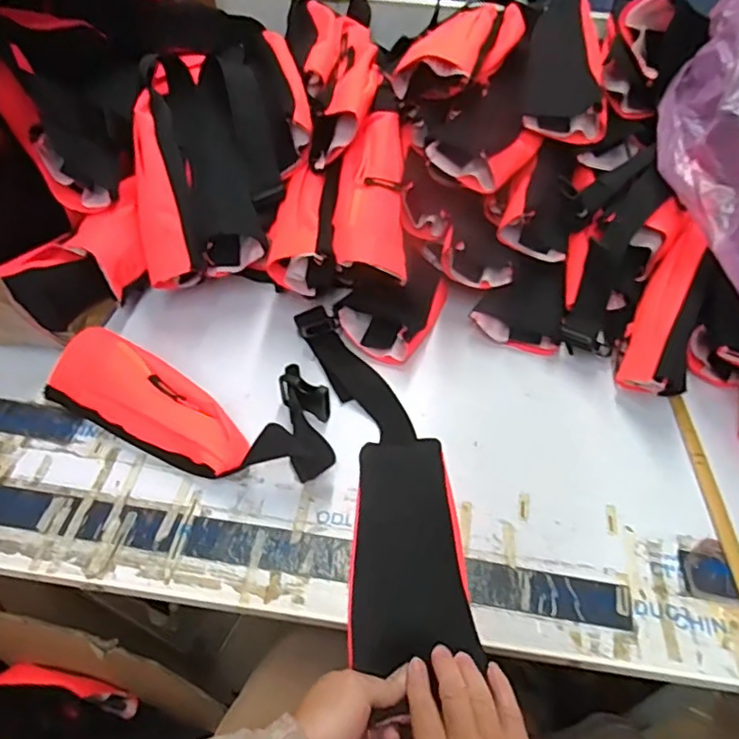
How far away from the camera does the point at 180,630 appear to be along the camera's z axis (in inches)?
32.26

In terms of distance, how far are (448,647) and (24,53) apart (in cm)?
68.8

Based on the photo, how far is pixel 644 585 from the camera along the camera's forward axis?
511mm

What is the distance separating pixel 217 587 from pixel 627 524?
380mm

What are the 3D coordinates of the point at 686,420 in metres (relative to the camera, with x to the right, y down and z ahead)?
(0.342, 0.055, 0.630)

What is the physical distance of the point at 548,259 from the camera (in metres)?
0.68

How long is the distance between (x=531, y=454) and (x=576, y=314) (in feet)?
0.55

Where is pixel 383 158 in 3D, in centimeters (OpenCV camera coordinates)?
(1.6, -24.7, 68.5)

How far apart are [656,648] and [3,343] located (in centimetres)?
70.3

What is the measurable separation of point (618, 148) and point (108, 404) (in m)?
0.64

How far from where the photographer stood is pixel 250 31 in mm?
835

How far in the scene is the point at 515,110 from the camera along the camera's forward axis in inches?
27.71

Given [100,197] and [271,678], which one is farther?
[100,197]

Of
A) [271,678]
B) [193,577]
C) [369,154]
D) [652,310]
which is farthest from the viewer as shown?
[369,154]

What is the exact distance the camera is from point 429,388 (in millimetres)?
657

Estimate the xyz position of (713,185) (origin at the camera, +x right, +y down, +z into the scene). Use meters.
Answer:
(0.323, -0.173, 0.548)

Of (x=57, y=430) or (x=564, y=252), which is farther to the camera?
(x=564, y=252)

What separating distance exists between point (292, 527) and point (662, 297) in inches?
17.50

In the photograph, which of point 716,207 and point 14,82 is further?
point 14,82

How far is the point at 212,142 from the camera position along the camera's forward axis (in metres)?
0.68

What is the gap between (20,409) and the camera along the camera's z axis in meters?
0.62

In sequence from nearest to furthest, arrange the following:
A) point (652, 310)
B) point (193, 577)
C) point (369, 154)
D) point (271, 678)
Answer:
point (193, 577)
point (271, 678)
point (652, 310)
point (369, 154)

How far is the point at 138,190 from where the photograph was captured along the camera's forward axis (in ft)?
2.14
